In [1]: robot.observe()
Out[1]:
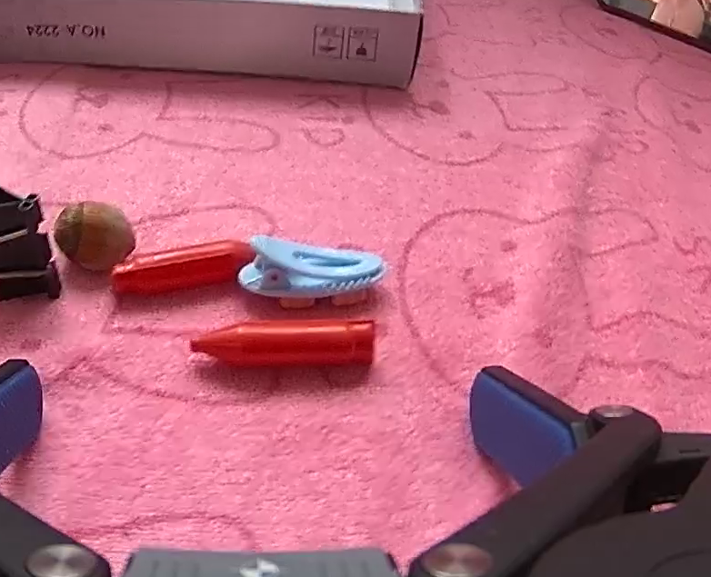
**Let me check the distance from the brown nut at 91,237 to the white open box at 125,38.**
Approx. 12.7 cm.

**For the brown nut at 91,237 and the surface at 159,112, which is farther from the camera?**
The surface at 159,112.

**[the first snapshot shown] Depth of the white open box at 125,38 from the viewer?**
Approx. 26.2 cm.

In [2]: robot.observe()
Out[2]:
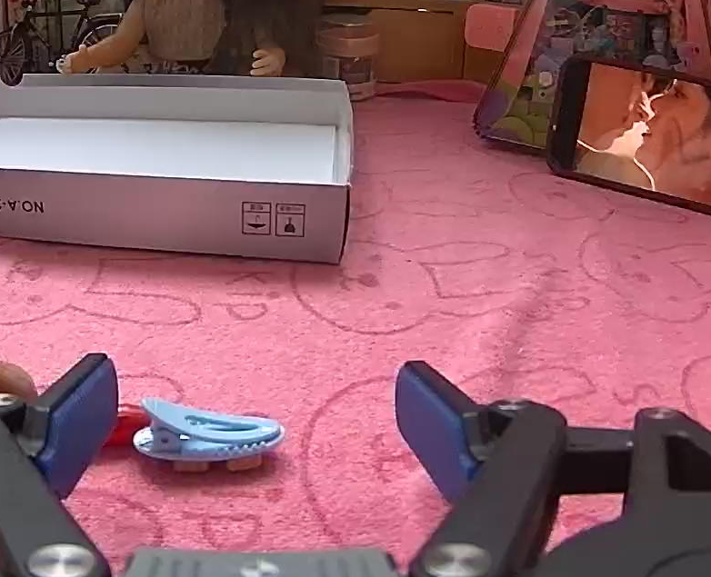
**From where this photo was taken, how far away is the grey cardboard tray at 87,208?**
Approx. 27.7 cm.

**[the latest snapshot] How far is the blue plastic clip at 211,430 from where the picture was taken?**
Approx. 17.4 cm.

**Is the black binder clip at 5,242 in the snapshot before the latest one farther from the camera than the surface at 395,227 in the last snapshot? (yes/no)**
No.

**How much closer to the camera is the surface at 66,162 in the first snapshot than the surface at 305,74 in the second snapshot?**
30.7 cm.

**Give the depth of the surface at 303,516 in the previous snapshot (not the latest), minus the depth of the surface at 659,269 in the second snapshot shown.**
-16.4 cm.

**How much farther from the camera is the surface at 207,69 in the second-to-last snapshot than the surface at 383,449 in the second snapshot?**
8.4 cm.

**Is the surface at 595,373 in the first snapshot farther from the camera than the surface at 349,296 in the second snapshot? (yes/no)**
No.

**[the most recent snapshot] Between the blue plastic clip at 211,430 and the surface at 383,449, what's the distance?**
Approx. 4.9 cm.

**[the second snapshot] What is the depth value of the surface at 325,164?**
Approx. 41.0 cm.

